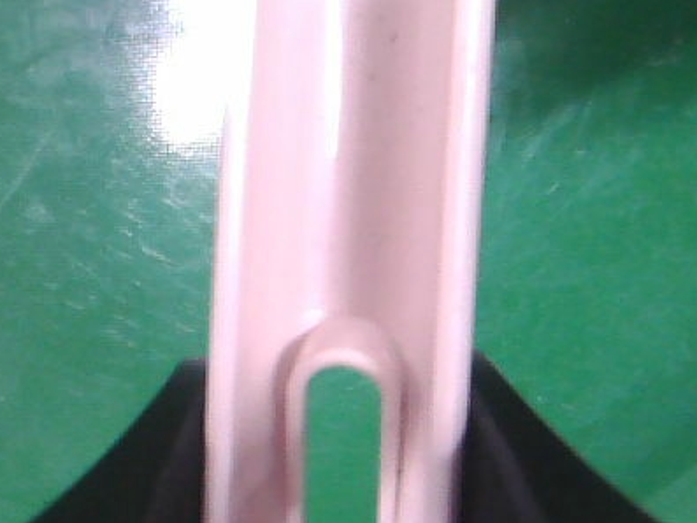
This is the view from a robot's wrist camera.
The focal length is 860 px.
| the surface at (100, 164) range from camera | 22.3cm. |
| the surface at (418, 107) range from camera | 11.3cm. |
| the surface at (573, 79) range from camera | 19.5cm. |
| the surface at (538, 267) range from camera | 21.9cm. |
